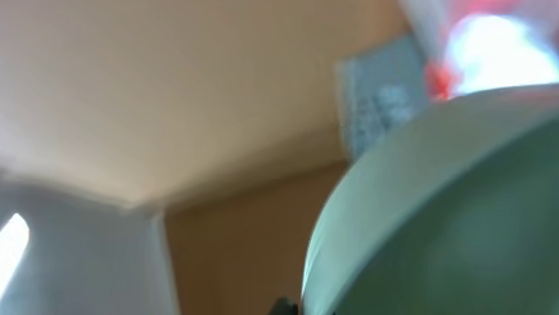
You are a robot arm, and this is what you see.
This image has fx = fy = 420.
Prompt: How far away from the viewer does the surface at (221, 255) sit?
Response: Roughly 128.5 centimeters from the viewpoint.

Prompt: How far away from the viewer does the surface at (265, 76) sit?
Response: Roughly 76.9 centimeters from the viewpoint.

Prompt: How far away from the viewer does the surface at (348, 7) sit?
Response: Roughly 65.4 centimeters from the viewpoint.

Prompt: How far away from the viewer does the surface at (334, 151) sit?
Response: Roughly 122.6 centimeters from the viewpoint.

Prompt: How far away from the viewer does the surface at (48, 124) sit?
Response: Roughly 72.8 centimeters from the viewpoint.

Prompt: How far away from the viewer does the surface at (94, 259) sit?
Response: Roughly 214.0 centimeters from the viewpoint.

